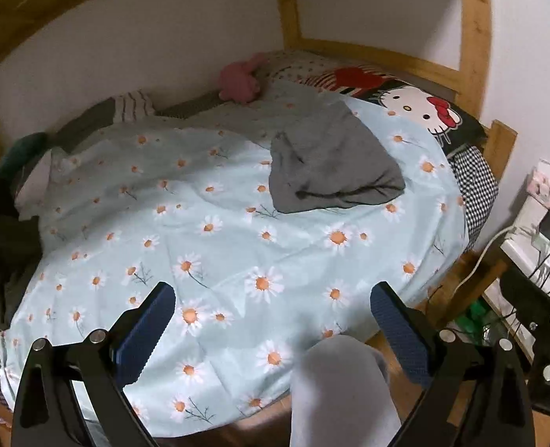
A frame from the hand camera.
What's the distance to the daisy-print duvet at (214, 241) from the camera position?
Approximately 0.474 m.
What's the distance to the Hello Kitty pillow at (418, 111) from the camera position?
Approximately 0.529 m.
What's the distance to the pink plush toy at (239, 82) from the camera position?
Approximately 0.924 m.
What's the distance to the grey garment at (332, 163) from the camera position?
Approximately 0.459 m.
